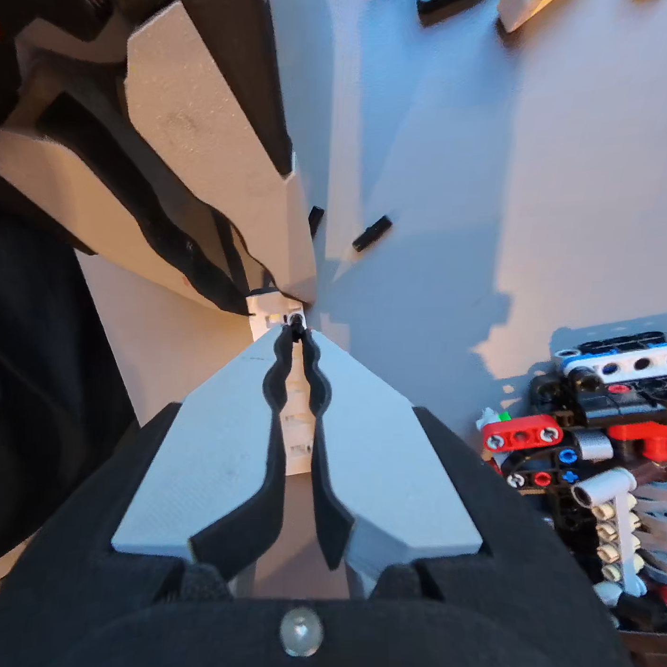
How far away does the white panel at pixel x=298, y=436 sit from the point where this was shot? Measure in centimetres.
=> It's about 18cm away.
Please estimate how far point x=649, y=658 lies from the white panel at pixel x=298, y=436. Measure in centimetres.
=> That's roughly 14cm.
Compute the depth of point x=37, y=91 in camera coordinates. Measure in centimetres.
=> 9cm from the camera.
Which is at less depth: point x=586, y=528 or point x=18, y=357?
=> It's point x=586, y=528.
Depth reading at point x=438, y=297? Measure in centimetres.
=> It's 15cm away.
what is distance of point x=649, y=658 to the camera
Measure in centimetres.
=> 11cm.
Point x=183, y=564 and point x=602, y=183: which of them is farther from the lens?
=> Probably point x=602, y=183.
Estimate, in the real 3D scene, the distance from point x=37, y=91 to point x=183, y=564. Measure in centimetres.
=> Around 12cm.
